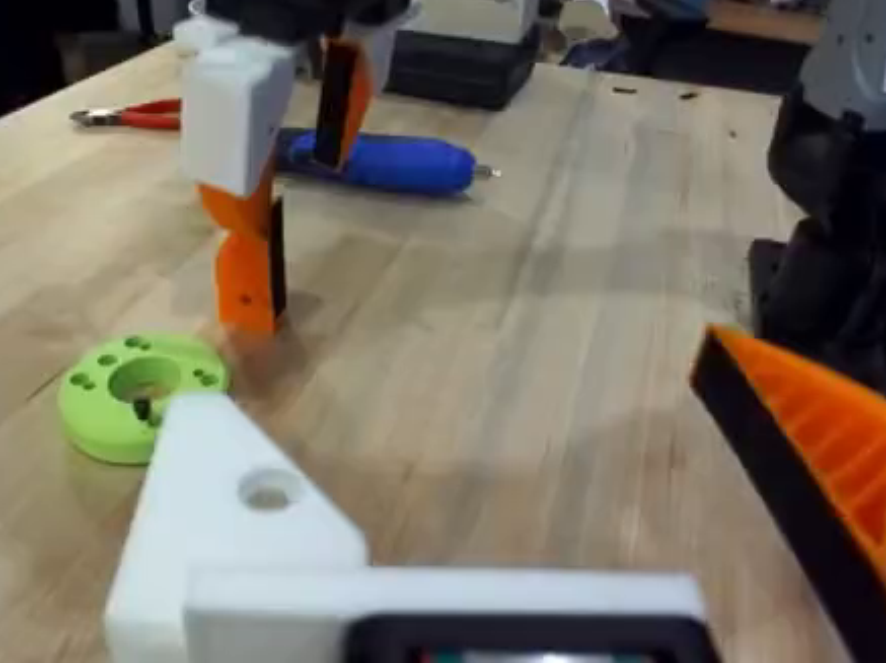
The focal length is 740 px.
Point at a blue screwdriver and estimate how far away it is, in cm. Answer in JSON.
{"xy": [408, 165], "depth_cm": 59.8}
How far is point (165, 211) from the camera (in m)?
0.59
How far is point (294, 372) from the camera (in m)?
0.43
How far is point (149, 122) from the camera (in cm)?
72.6
